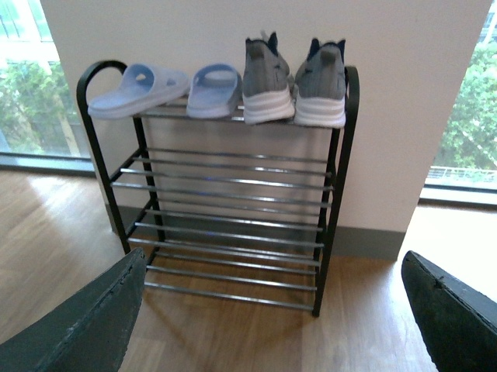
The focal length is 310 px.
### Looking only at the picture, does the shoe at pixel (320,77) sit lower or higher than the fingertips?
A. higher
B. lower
A.

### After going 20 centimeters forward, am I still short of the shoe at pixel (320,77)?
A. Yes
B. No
A.

